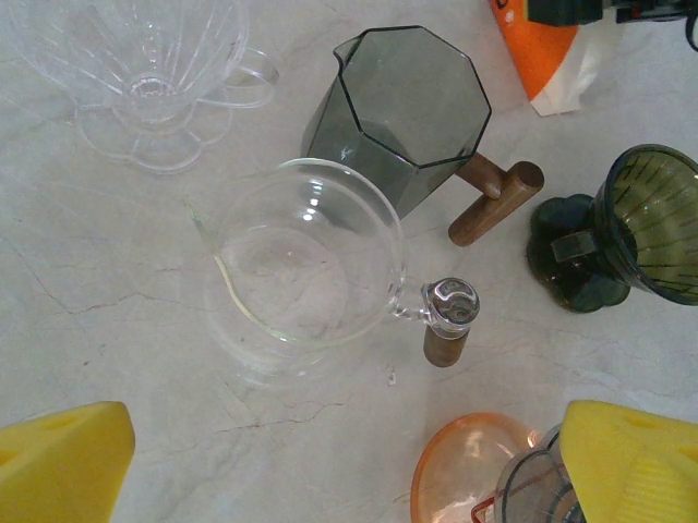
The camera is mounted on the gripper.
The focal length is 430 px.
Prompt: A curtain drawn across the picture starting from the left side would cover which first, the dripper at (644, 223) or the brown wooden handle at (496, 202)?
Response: The brown wooden handle

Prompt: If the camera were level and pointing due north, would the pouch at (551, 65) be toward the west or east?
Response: East

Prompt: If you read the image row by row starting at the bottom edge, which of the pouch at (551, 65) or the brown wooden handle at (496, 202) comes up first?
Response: The brown wooden handle

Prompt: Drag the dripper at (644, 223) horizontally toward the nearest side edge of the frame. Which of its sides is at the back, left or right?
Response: Left

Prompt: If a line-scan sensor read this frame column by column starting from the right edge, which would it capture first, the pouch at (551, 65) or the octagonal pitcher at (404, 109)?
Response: The pouch

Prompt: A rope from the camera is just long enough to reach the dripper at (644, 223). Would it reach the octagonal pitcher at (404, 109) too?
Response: Yes

